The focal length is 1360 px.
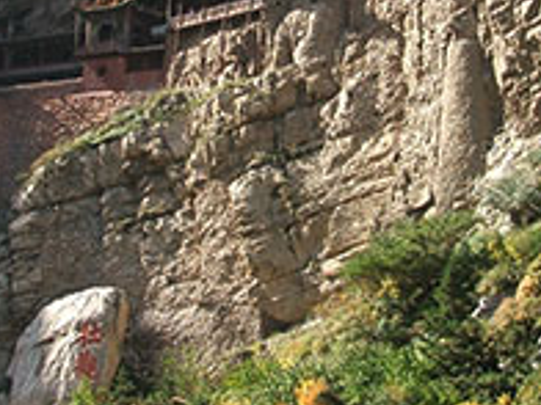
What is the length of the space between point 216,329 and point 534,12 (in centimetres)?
1283

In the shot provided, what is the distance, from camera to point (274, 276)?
3915 centimetres

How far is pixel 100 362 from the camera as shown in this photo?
39.0m

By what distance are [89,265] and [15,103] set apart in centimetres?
763

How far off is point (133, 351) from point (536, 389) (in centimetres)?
1847

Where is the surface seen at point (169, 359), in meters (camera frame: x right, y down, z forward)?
(-2.90, 4.54, 39.85)

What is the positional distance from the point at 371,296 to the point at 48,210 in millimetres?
14377

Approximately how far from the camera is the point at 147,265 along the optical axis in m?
41.9

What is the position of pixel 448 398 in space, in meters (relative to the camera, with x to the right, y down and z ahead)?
(3.30, 3.62, 25.26)

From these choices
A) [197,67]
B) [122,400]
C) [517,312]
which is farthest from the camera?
[197,67]

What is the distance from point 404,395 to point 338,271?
41.0ft

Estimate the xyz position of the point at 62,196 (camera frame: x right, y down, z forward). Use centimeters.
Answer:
(-663, -19, 4371)

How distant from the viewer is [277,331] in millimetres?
38670

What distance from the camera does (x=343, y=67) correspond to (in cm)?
4087

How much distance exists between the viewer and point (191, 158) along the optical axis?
41.8 m

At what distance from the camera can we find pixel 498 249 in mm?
30535

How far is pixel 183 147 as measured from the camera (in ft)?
138

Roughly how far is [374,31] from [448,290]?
13306 millimetres

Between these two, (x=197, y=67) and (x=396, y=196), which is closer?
(x=396, y=196)

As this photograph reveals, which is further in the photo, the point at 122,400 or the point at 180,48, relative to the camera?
the point at 180,48

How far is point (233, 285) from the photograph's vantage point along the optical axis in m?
39.8

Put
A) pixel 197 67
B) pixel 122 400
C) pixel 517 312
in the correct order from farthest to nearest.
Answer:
1. pixel 197 67
2. pixel 122 400
3. pixel 517 312

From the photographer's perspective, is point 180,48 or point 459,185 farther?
point 180,48
